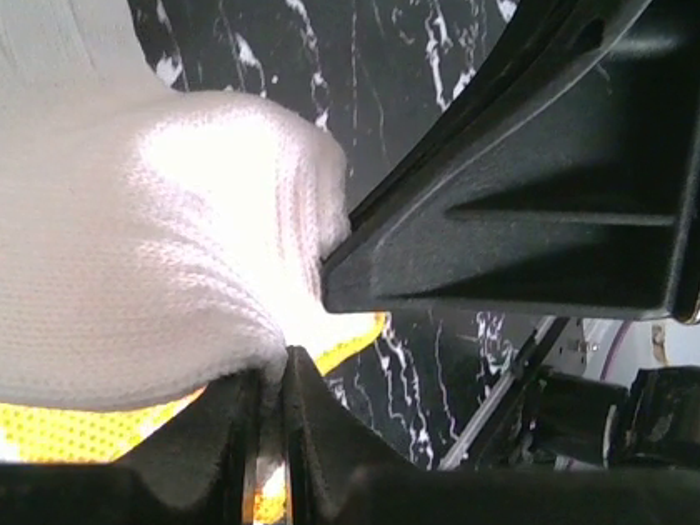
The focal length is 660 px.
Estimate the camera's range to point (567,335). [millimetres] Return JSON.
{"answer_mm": 563}
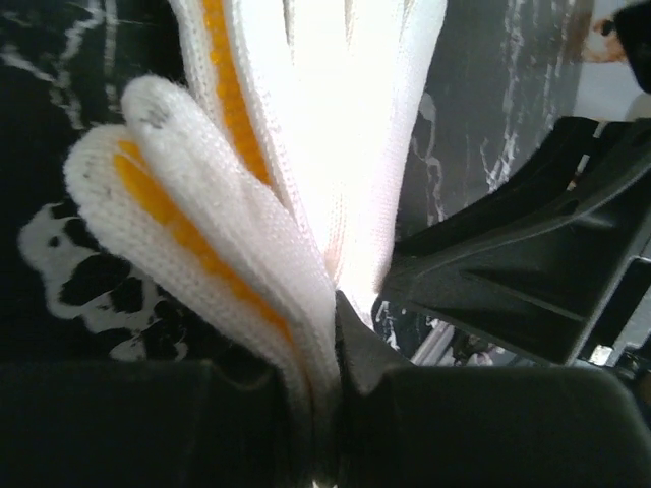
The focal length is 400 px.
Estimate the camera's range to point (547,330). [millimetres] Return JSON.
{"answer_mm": 165}
